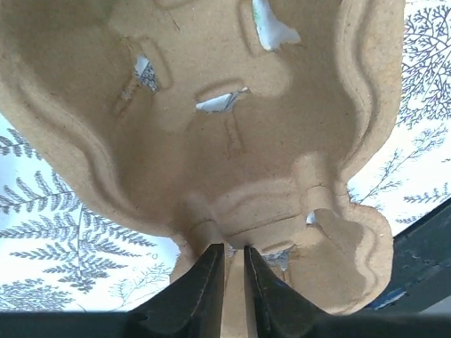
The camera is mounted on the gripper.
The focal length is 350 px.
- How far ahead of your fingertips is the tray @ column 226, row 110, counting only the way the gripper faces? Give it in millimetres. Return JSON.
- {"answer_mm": 40}
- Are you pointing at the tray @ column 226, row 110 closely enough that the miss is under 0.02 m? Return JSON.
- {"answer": false}
